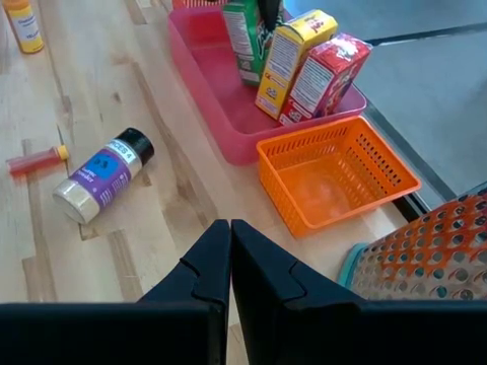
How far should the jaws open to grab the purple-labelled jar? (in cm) 4.3cm
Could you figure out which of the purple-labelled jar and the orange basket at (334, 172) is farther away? The orange basket
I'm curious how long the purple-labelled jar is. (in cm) 11.6cm
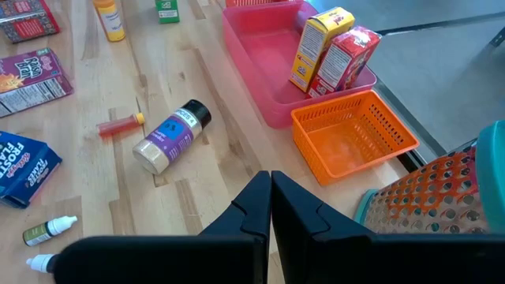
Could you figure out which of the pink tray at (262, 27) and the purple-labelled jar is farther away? The pink tray
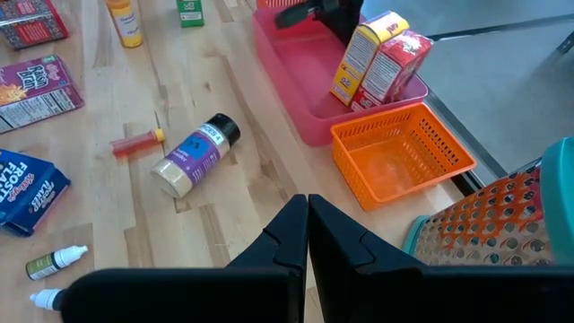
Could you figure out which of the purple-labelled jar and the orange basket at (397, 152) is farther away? The orange basket
